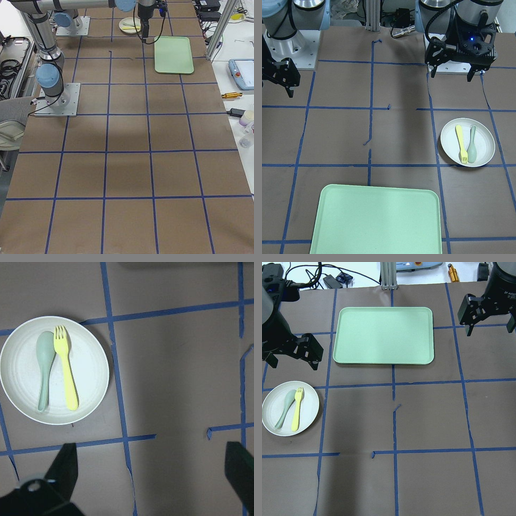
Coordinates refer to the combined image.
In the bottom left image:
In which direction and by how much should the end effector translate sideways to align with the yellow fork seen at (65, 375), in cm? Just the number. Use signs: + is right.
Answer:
-14.6
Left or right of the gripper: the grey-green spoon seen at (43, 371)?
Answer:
left
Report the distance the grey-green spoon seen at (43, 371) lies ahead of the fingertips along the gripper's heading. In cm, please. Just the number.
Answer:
30.9
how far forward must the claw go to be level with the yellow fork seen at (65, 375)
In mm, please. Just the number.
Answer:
309
